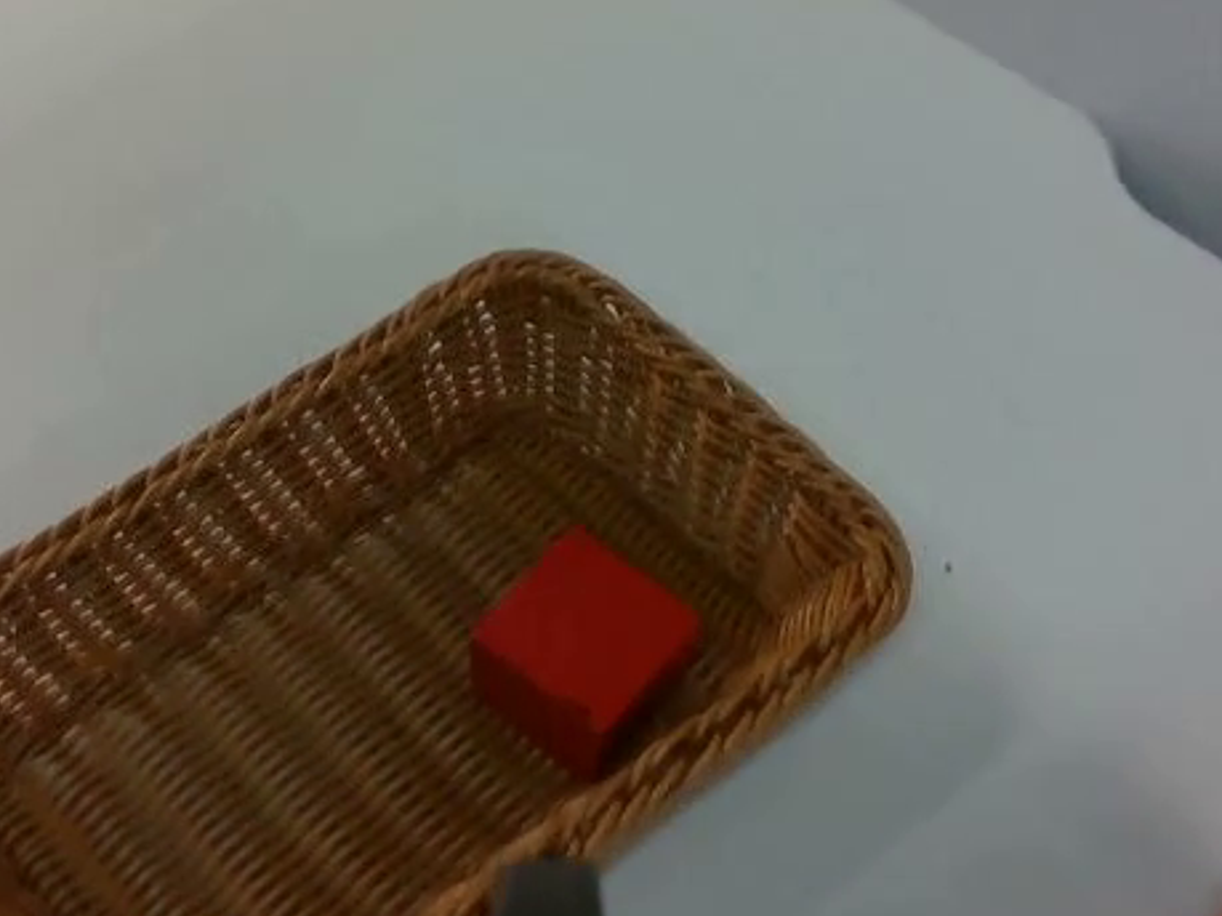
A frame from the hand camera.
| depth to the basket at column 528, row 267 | 55.9 cm |
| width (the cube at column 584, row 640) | 5.4 cm |
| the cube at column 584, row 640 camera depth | 47.4 cm |
